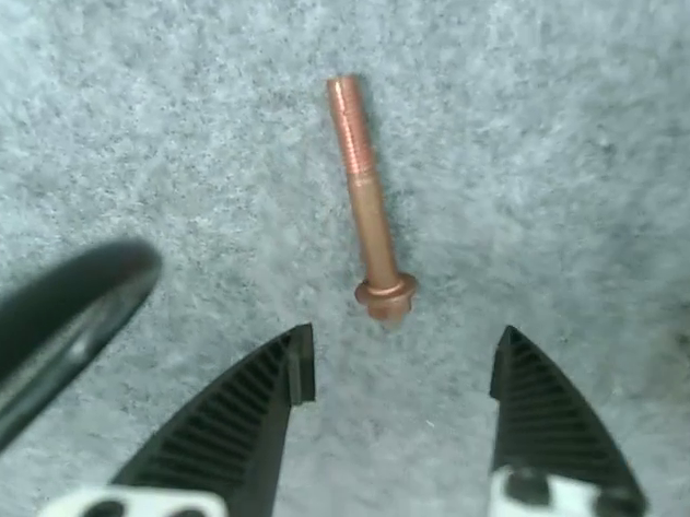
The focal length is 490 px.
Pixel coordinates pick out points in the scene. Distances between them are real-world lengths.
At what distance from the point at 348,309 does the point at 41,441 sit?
0.487 ft

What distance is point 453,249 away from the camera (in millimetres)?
163

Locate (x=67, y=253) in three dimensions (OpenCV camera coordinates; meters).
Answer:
(-0.094, -0.002, 0.169)

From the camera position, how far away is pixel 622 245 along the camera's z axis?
0.525 ft

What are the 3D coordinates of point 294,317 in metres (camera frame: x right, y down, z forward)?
(-0.018, 0.021, 0.177)

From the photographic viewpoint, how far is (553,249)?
16.2cm

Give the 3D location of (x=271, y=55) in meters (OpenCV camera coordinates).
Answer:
(-0.020, -0.057, 0.138)

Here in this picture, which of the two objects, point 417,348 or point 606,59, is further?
point 417,348

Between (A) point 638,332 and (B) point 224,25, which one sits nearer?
(B) point 224,25

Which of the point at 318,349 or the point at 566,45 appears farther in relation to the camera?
the point at 318,349

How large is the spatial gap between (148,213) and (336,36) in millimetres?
81

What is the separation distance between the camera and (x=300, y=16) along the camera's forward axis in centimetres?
13.3

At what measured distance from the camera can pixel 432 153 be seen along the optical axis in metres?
0.149

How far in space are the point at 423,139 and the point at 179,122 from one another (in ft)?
0.239

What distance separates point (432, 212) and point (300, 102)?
0.053 metres

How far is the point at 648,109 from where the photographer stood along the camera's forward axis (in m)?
0.141

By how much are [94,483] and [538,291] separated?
8.15 inches

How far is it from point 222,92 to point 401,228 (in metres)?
0.068

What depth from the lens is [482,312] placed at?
6.83 inches

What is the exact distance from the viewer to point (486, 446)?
7.97 inches

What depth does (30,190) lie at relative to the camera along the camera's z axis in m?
0.159
